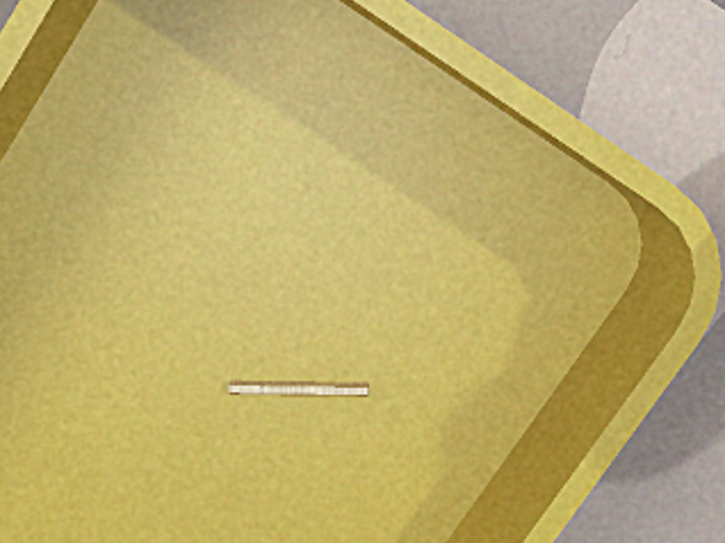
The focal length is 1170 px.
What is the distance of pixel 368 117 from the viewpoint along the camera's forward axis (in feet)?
0.848

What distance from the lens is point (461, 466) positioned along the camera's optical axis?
27.5 centimetres

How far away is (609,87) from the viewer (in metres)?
0.262

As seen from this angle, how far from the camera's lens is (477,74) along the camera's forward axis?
8.62 inches

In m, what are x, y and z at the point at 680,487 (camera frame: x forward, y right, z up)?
(0.281, 0.076, -0.052)

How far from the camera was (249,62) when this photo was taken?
0.838ft

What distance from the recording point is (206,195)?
261 millimetres

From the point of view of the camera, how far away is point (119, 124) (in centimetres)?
25.7

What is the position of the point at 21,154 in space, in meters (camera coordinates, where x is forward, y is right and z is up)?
(0.257, -0.075, 0.026)

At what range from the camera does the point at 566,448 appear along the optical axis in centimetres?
24.5
